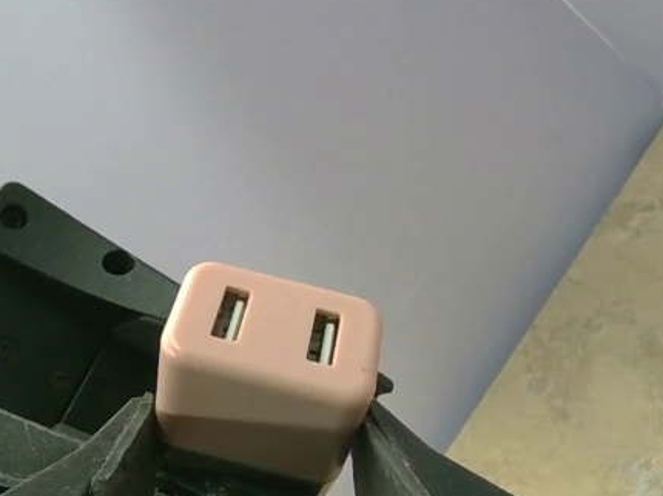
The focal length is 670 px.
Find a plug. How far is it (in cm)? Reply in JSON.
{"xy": [270, 348], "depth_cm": 12.0}
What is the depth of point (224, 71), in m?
0.633
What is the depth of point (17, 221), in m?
0.190
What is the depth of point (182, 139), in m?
0.635
